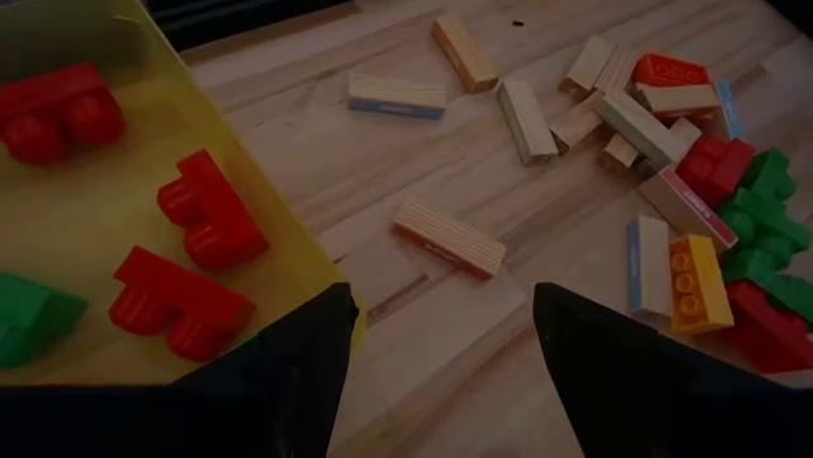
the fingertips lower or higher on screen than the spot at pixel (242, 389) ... higher
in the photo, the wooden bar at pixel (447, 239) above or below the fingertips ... above
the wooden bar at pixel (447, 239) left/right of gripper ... right
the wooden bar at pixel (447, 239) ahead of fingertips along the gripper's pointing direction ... 157mm
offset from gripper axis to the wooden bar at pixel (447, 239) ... right by 15mm / down by 42mm
